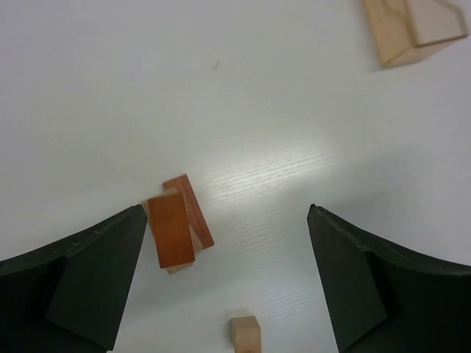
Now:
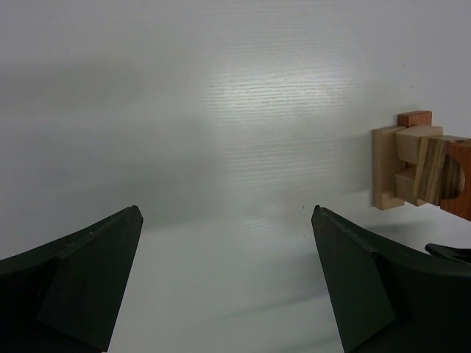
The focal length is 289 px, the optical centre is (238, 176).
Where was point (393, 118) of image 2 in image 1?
[158, 187]
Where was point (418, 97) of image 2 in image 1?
[177, 165]
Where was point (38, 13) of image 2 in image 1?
out of view
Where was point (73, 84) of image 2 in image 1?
out of view
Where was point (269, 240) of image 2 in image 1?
hidden
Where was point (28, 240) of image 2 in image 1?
out of view
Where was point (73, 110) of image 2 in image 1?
out of view
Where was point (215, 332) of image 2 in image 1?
out of view
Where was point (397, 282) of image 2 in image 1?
on the gripper
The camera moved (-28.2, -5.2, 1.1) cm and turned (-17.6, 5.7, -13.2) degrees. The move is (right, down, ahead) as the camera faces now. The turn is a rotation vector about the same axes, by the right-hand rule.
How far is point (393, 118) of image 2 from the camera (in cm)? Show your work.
Match in image 1: (158, 187)
Lens distortion: small
Corrected for the turn = (158, 187) rotated by (17.6, -5.7, 13.2) degrees = (132, 72)
Disparity in x = 132 - 393 = -261 px
Pixels from centre = 132 - 238 = -106 px
Depth = (focal length * move right - pixels from centre * move ahead) / disparity = (289 * (-28.2) - (-106) * 1.1) / (-261) = (-8149.8 - (-116.6)) / (-261) = -8033.2 / (-261) = 30.8 cm
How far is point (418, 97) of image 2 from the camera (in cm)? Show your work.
Match in image 1: (177, 165)
Lens distortion: small
Corrected for the turn = (177, 165) rotated by (17.6, -5.7, 13.2) degrees = (156, 52)
Disparity in x = 156 - 418 = -262 px
Pixels from centre = 156 - 238 = -82 px
Depth = (focal length * move right - pixels from centre * move ahead) / disparity = (289 * (-28.2) - (-82) * 1.1) / (-262) = (-8149.8 - (-90.2)) / (-262) = -8059.6 / (-262) = 30.8 cm
